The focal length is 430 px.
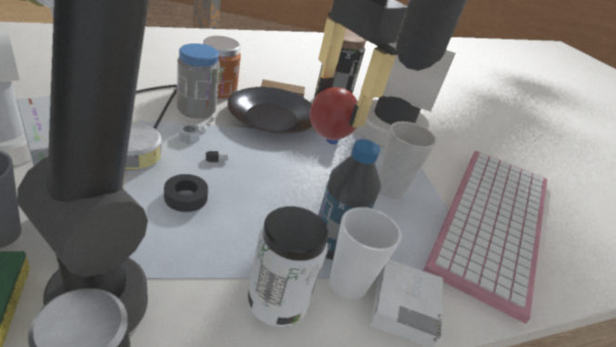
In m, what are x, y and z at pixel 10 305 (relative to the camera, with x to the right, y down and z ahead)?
(-0.292, 0.129, 0.391)

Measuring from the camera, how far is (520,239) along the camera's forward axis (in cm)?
64.7

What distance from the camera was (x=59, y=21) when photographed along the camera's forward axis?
0.853 ft

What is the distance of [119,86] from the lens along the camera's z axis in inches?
11.26

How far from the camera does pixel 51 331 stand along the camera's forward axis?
27.8cm

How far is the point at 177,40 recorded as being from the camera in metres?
1.02

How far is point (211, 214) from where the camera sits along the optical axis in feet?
1.88

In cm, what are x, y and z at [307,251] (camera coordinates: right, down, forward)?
(-0.1, 7.2, 39.1)

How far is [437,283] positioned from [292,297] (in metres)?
0.20

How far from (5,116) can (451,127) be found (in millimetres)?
802

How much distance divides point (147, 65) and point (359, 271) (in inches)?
26.26

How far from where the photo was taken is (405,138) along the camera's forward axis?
68.5cm

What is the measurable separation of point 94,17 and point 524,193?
701mm

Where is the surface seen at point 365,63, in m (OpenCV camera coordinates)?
(0.145, -0.279, 1.128)

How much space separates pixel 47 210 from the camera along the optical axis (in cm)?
31.5

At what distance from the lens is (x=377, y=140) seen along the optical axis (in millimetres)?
802
